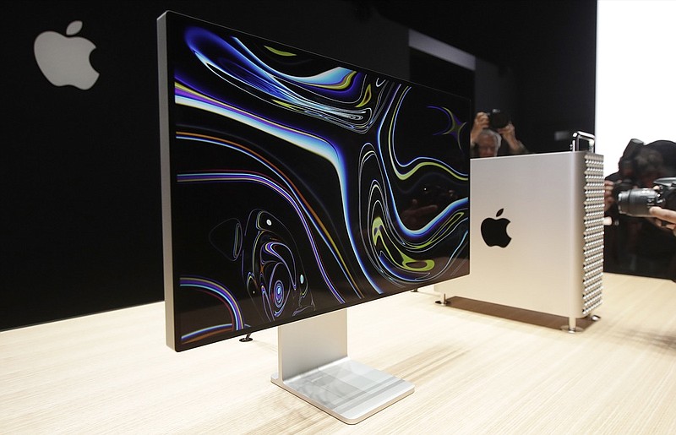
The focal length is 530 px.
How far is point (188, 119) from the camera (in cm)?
80.7
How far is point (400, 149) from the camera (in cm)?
110.2
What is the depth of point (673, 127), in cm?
216.7
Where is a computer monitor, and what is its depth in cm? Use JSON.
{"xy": [297, 184], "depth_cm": 92.8}
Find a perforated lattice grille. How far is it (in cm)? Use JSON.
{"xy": [592, 234], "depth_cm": 145.8}
